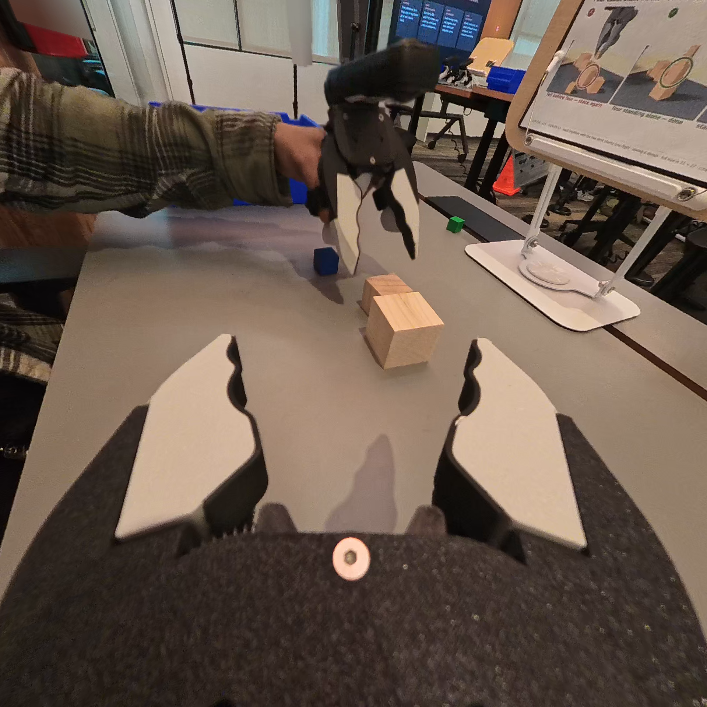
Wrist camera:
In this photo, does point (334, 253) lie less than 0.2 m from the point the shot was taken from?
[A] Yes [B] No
[B] No
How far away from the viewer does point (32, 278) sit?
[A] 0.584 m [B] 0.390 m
[B] 0.390 m
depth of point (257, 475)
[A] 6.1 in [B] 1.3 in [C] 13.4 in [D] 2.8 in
[D] 2.8 in
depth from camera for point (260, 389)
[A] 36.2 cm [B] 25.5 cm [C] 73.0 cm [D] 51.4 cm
[B] 25.5 cm
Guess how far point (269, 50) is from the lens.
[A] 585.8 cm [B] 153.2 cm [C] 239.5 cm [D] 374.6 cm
[D] 374.6 cm
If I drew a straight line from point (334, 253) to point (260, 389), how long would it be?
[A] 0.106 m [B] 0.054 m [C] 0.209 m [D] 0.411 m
[C] 0.209 m
